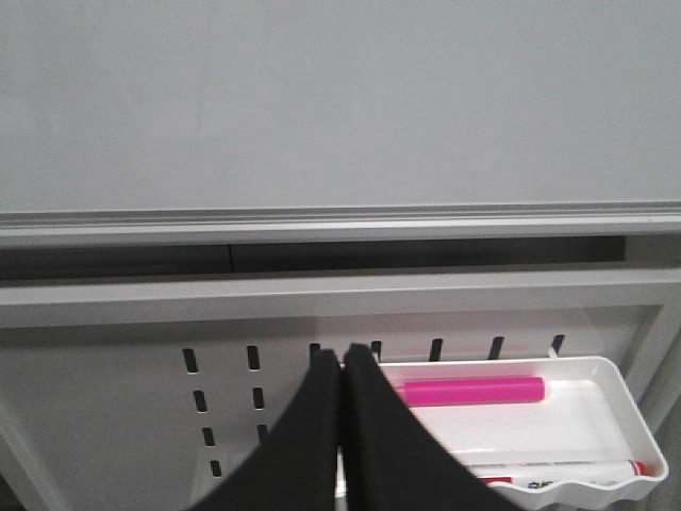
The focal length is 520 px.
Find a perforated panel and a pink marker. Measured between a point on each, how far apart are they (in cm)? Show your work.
Perforated panel: at (160, 362), depth ≈ 34.2 cm
Pink marker: at (474, 391), depth ≈ 34.5 cm
Offset in the image plane ≈ 20.7 cm
Depth offset = 34.5 - 34.2 = 0.3 cm
Total distance = √(offset in the image plane² + depth offset²) = √(20.7² + 0.3²) = 20.7 cm
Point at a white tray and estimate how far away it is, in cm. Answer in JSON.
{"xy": [628, 427], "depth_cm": 32.6}
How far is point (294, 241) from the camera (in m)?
0.28
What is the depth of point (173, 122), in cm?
23.8
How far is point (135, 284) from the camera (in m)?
0.29
